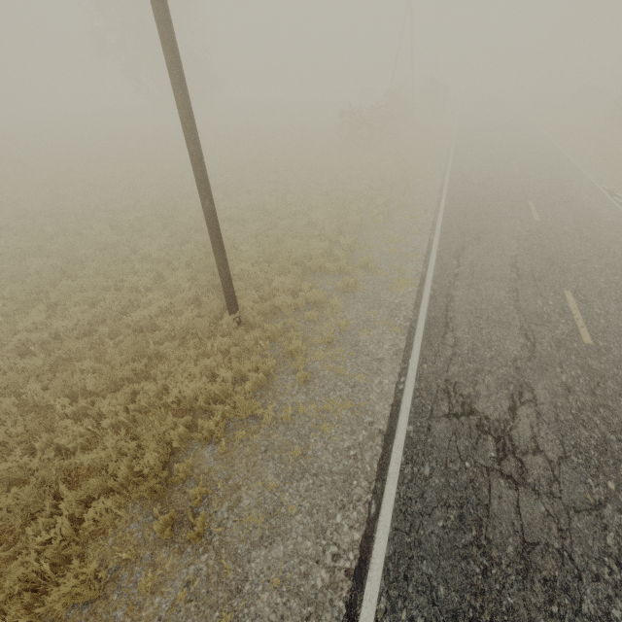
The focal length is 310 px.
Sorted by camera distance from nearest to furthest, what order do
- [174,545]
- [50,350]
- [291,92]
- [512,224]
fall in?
1. [174,545]
2. [50,350]
3. [512,224]
4. [291,92]

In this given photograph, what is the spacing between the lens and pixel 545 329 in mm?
7516

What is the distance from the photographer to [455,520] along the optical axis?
4523 millimetres

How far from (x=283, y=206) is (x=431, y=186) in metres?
8.60

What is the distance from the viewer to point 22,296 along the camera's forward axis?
9023 millimetres

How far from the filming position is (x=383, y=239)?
39.3 ft

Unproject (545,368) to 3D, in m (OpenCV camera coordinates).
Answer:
(4.97, 1.23, 6.59)

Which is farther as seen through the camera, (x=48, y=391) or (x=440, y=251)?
(x=440, y=251)

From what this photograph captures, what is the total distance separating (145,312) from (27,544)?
4.92 metres

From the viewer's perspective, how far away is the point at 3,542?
477 centimetres

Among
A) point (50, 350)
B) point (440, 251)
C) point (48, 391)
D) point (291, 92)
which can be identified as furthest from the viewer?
point (291, 92)

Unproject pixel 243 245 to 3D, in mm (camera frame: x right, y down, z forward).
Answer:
(-2547, -2474, 11727)

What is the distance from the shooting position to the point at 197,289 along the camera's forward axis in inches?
359

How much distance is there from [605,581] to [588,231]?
1201 centimetres

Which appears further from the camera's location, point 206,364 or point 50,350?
point 50,350

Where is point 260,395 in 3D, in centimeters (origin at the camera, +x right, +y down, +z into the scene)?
(-106, 177, 656)

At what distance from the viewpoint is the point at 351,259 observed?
35.7 ft

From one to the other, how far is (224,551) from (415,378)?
4535 millimetres

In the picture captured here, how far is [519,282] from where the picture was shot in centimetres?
912

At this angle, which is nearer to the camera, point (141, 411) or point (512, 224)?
point (141, 411)

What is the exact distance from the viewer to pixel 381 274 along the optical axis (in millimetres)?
10078

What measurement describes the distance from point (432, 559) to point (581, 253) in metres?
11.0
